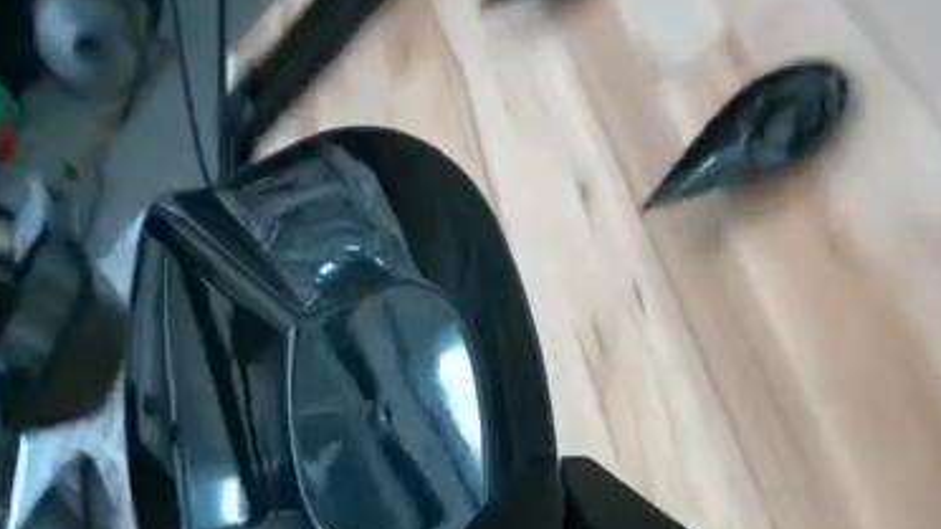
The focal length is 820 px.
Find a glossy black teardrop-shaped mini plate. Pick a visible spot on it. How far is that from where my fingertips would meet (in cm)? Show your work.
Where the fingertips would meet: pixel (562, 501), depth ≈ 11.0 cm
Glossy black teardrop-shaped mini plate: pixel (775, 122), depth ≈ 35.1 cm
Forward = object depth - fingertip depth = 35.1 - 11.0 = 24.1 cm
Right of the fingertips ≈ 11.4 cm
Down from the fingertips ≈ -12.0 cm
Straight-line distance = √(forward² + right² + down²) = √(24.1² + 11.4² + (-12.0)²) = 29.2 cm
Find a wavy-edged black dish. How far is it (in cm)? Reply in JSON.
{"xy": [342, 413], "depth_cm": 14.1}
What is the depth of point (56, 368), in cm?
39.6
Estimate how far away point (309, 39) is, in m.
0.732
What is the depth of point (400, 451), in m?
0.134
